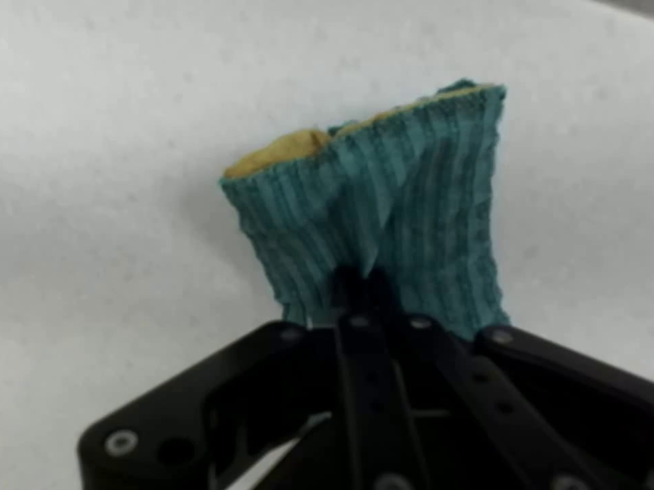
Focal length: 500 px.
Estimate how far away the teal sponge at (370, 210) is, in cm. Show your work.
Physical size: about 7.7 cm
Edge pixels: (236, 212), (490, 209)
Apparent size = sqrt((490 - 236)^2 + (212 - 209)^2) = 254 px
Depth = focal length * physical size / apparent size = 500 * 7.7 / 254 = 15.2 cm
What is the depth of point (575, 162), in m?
0.16
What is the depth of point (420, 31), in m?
0.15
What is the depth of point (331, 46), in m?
0.16
